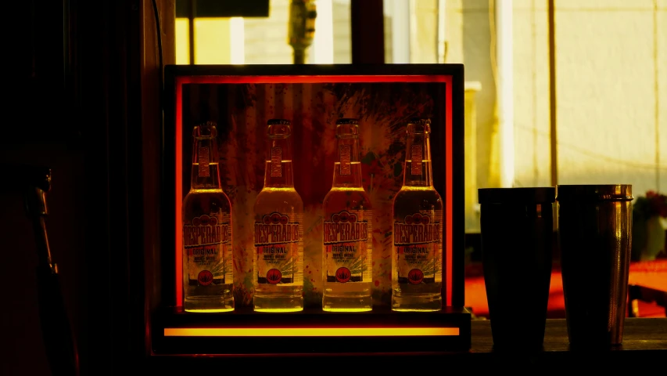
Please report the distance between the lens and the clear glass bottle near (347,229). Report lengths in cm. ~112.6cm.
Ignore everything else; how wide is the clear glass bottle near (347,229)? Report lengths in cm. ~5.6cm.
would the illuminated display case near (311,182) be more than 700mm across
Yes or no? No.
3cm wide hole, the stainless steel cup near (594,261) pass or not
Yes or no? No.
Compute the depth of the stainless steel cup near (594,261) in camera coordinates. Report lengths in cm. ~109.0cm.
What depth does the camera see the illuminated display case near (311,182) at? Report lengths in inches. ~47.3in.
